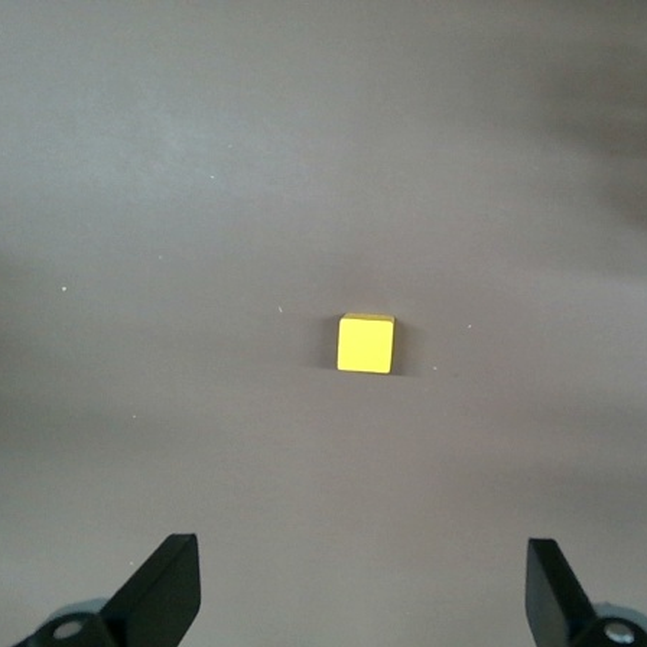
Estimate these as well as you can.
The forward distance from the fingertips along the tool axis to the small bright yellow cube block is 14.3 inches.
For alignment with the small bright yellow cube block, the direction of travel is left.
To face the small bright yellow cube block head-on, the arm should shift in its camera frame up.
